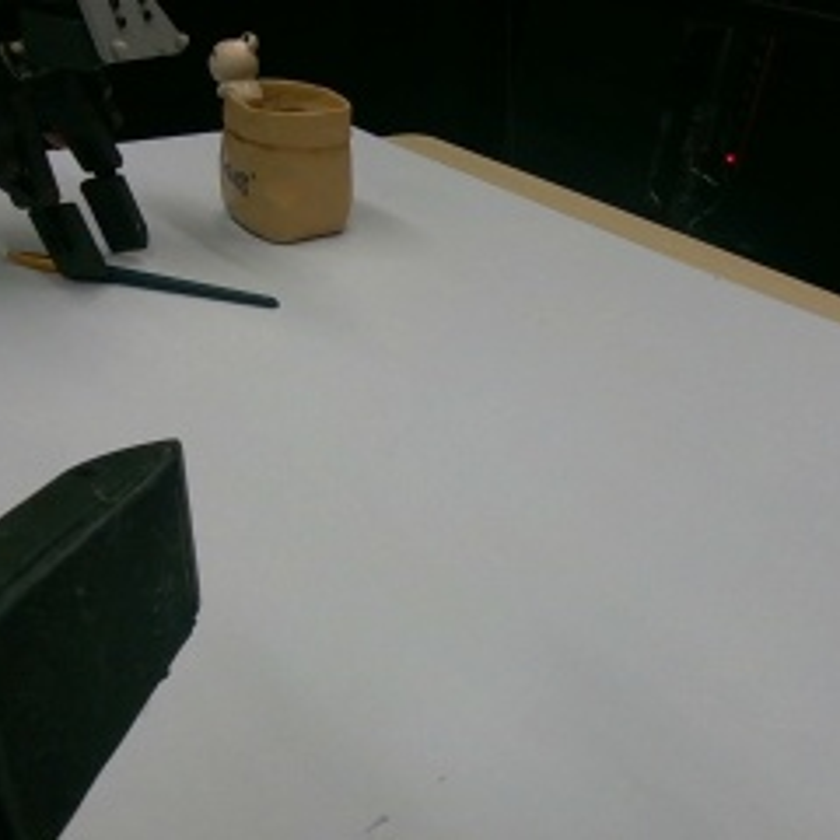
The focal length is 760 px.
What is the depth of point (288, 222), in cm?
44.4
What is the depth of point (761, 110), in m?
1.873
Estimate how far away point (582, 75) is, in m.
1.649
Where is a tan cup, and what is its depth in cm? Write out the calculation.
Location: (285, 162)
Edges: (221, 142), (350, 131)
Size in pixels = √((350 - 221)² + (142 - 131)²) = 129 px
Real size ≈ 7.4 cm
Depth = focal length · real size / size in pixels = 760 · 7.4 / 129 = 43.6 cm
